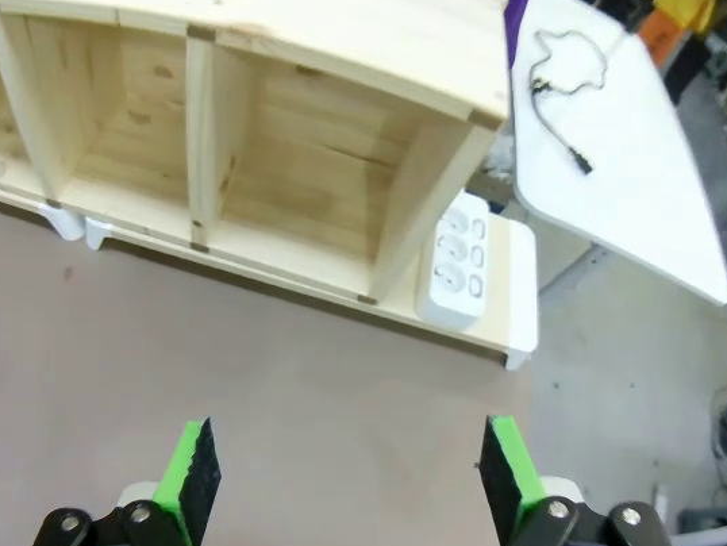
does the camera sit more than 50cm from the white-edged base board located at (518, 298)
Yes

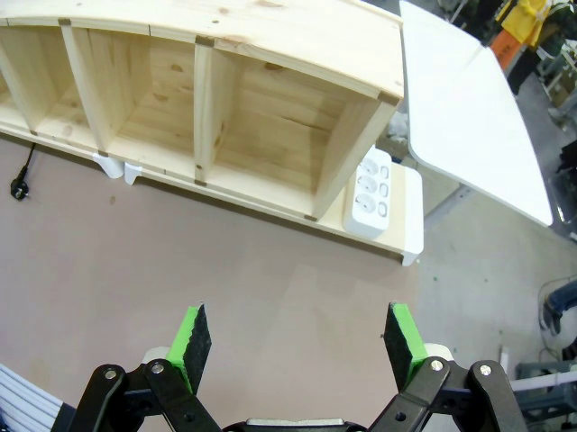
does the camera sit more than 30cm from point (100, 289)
Yes

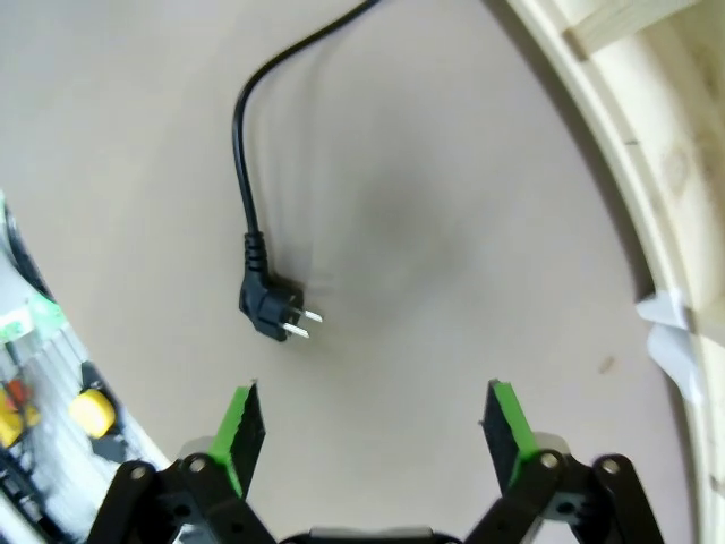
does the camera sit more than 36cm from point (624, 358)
No

